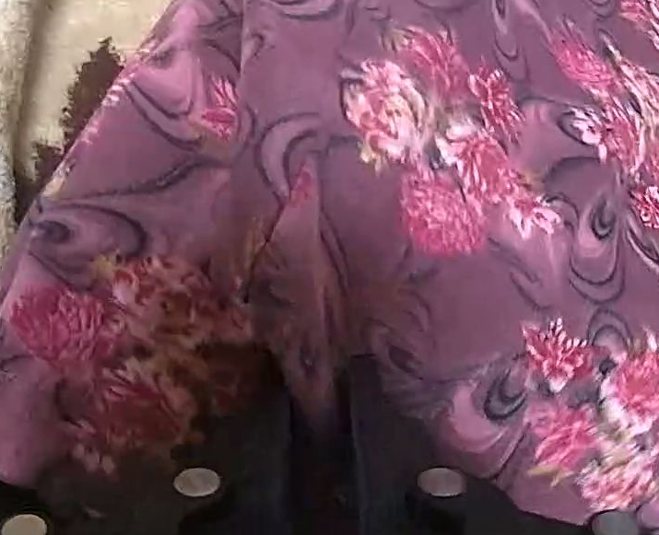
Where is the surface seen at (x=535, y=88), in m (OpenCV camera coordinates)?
(0.054, -0.046, 0.135)

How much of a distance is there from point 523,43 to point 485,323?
0.078 meters

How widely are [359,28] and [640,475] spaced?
12.7cm

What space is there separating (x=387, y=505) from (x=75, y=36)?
134 mm

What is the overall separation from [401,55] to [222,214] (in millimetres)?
53

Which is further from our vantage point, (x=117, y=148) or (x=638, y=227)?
(x=638, y=227)

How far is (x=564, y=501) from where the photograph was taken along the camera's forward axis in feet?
0.379

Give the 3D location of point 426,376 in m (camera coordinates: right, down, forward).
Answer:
(0.019, 0.022, 0.112)

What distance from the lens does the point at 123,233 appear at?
11.4 cm

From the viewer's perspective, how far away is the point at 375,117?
0.366ft

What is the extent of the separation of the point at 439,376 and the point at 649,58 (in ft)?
0.490

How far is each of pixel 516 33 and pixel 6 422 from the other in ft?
0.506

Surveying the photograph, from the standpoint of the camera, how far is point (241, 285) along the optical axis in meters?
0.125

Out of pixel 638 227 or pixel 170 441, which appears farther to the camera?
pixel 638 227

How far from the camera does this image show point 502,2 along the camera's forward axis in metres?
0.137

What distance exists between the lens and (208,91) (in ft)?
0.425

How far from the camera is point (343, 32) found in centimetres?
11.2

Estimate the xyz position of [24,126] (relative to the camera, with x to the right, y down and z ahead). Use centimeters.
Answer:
(-7.5, -3.4, 12.2)

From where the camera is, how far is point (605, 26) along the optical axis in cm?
16.3

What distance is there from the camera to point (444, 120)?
0.118m

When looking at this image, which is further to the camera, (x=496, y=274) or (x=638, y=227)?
(x=638, y=227)
